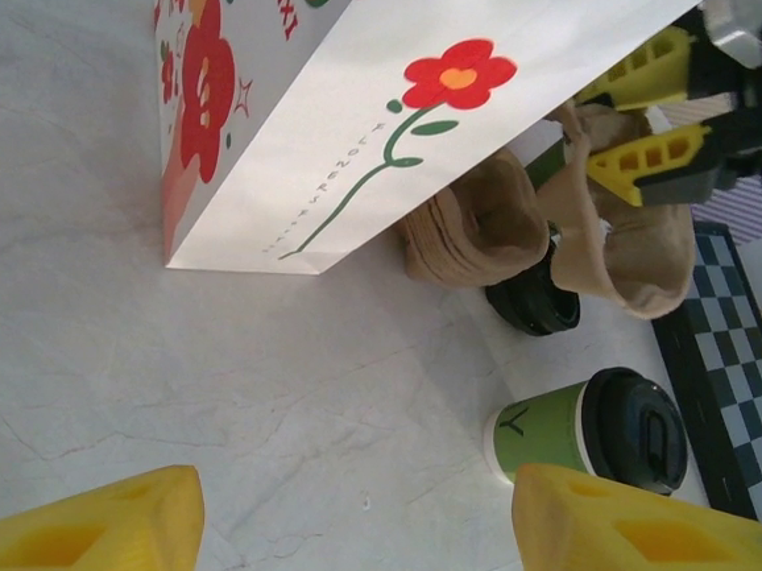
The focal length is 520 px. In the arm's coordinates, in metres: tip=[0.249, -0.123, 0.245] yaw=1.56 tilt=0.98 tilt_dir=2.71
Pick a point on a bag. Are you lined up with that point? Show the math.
Bag: at (326, 102)
Spot straight below the gripper: (130, 508)
Error right in the image ~ 0.017 m
Error up in the image ~ 0.135 m
Image right, in the arm's axes = (cos(yaw), sin(yaw)) = (cos(1.56), sin(1.56)) = (0.011, 1.000)
Image up, in the arm's axes = (-sin(yaw), cos(yaw)) = (-1.000, 0.011)
Move = error right * image right + error up * image up = 0.017 * (0.011, 1.000) + 0.135 * (-1.000, 0.011) = (-0.135, 0.018) m
Target = tip + move = (0.249, -0.123) + (-0.135, 0.018) = (0.114, -0.105) m
Length of the move = sqrt((-0.135)**2 + 0.018**2) = 0.136 m
Lined up (within 0.02 m)? 0.136 >= 0.02, so no
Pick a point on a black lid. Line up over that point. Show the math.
Black lid: at (633, 433)
Spot straight below the gripper: (130, 508)
Error right in the image ~ 0.259 m
Error up in the image ~ 0.040 m
Image right, in the arm's axes = (cos(yaw), sin(yaw)) = (cos(1.56), sin(1.56)) = (0.011, 1.000)
Image up, in the arm's axes = (-sin(yaw), cos(yaw)) = (-1.000, 0.011)
Move = error right * image right + error up * image up = 0.259 * (0.011, 1.000) + 0.040 * (-1.000, 0.011) = (-0.037, 0.259) m
Target = tip + move = (0.249, -0.123) + (-0.037, 0.259) = (0.212, 0.136) m
Length of the move = sqrt((-0.037)**2 + 0.259**2) = 0.262 m
Lined up before the move (within 0.02 m)? 0.262 >= 0.02, so no
